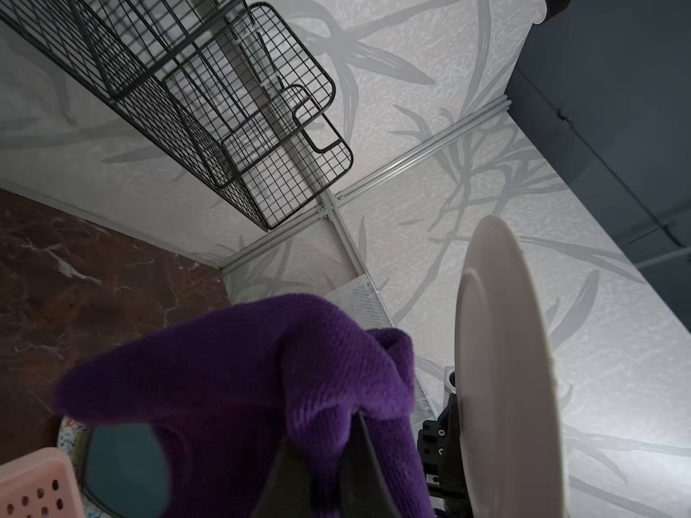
Input: What's the range from the camera to pixel (x=287, y=492)?
[A] 131 mm
[B] 60 mm
Output: [B] 60 mm
Input: Estimate, in the real 3D scene, the distance from pixel (x=287, y=492) to pixel (x=641, y=473).
[A] 920 mm
[B] 282 mm
[C] 509 mm
Output: [A] 920 mm
Input: Between pixel (x=489, y=185) and pixel (x=483, y=130), how far is it?
[A] 75 mm
[B] 160 mm
Output: [B] 160 mm
